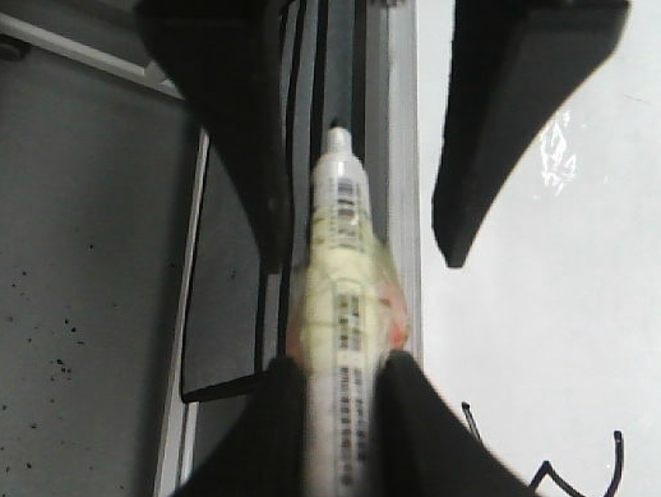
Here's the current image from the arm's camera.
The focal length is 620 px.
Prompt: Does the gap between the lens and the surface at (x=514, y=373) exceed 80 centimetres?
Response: No.

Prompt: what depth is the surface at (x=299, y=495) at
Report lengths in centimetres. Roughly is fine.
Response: 9 centimetres.

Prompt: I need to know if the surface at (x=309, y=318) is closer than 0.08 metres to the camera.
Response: No.

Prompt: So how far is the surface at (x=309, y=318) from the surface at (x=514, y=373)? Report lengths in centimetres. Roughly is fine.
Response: 23 centimetres.

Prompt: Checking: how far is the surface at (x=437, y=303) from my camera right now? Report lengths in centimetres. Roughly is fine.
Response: 35 centimetres.

